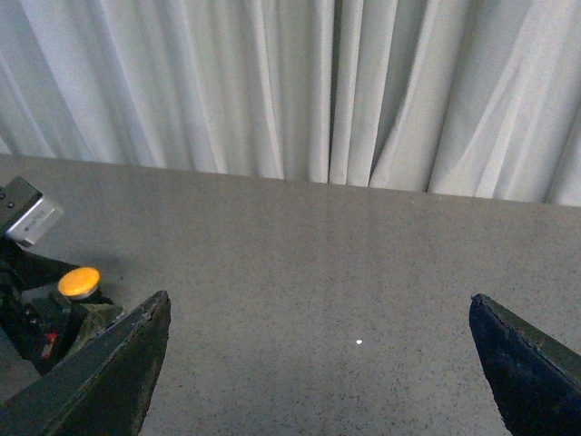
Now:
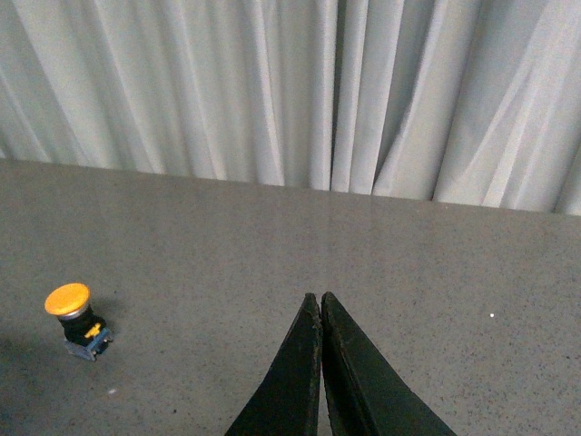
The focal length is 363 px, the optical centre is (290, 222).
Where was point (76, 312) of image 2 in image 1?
[87, 293]
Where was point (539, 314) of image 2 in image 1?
[527, 296]
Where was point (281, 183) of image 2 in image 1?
[281, 176]
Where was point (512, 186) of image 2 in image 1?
[504, 178]
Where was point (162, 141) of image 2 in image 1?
[165, 136]
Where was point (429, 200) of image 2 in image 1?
[424, 191]
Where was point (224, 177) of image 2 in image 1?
[225, 171]
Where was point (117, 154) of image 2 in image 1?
[121, 149]
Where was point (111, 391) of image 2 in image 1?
hidden
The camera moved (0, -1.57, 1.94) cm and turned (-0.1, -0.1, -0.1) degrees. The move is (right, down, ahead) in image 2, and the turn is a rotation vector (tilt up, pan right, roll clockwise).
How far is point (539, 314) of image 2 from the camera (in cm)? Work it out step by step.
Match in image 1: (527, 296)
Lens distortion: small
Without the rotation = (527, 296) rotated by (0.1, 0.1, 0.1) degrees = (528, 296)
Disparity in y = 296 - 314 = -18 px
Pixels from centre = 296 - 222 = 74 px
Depth = (focal length * move down - pixels from centre * move ahead) / disparity = (363 * (-1.57) - 74 * 1.94) / (-18) = (-569.91 - 143.56) / (-18) = -713.47 / (-18) = 39.6 cm
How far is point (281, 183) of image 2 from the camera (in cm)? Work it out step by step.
Match in image 1: (281, 176)
Lens distortion: small
Without the rotation = (281, 176) rotated by (0.1, 0.1, 0.1) degrees = (282, 175)
Disparity in y = 175 - 183 = -8 px, too small to triangulate
Depth ≈ 69.5 cm
